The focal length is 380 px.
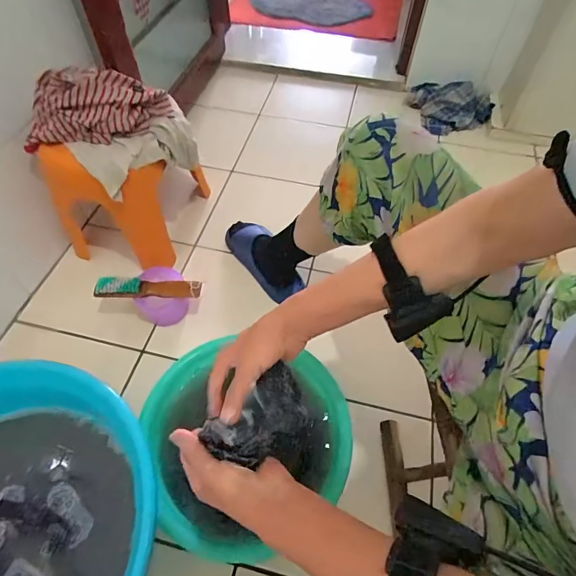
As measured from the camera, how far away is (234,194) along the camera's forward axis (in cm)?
118.8

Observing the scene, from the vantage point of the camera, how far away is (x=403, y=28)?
1.414 m

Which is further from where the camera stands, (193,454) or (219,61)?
(219,61)

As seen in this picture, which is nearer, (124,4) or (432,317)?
(432,317)

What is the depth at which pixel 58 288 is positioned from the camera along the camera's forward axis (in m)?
0.894

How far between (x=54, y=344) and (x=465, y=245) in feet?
2.731

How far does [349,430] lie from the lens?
2.110 feet

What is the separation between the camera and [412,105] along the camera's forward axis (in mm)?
1253

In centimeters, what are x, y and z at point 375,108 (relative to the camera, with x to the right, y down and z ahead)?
(29.2, -60.2, 127.7)

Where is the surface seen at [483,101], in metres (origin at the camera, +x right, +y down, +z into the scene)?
(0.637, -0.607, 1.241)

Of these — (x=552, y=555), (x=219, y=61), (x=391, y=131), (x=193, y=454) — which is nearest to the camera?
(x=552, y=555)

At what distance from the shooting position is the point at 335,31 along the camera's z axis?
1.532 meters

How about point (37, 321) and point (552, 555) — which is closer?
point (552, 555)

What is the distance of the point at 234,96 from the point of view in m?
1.387

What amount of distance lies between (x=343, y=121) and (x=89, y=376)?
105.8cm

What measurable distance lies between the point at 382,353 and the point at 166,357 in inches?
19.51

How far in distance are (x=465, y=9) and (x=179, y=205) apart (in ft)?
3.384

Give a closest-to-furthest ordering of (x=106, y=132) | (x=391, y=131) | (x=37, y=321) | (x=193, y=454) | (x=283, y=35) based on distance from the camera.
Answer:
(x=193, y=454), (x=391, y=131), (x=106, y=132), (x=37, y=321), (x=283, y=35)

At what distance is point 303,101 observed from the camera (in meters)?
1.307

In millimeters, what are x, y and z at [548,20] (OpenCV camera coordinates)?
(777, -798, 1136)

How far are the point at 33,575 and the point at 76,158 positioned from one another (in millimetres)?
664

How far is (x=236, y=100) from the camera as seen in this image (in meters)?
1.394

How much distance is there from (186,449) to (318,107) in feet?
3.957
